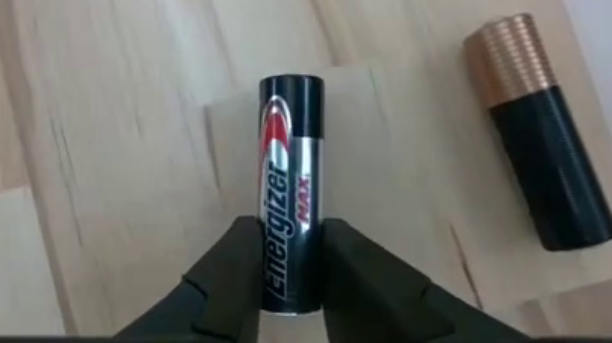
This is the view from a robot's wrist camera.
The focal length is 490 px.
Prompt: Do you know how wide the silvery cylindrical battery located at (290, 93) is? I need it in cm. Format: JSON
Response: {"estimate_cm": 1.2}

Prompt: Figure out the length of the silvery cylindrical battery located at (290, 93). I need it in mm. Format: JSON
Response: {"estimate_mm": 47}

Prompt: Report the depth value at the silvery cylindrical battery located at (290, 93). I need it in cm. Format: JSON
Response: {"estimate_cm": 9.9}

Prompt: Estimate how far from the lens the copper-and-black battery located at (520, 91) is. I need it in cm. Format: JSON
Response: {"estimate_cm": 9.9}

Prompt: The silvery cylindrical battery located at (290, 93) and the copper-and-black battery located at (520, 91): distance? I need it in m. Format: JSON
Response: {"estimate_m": 0.047}

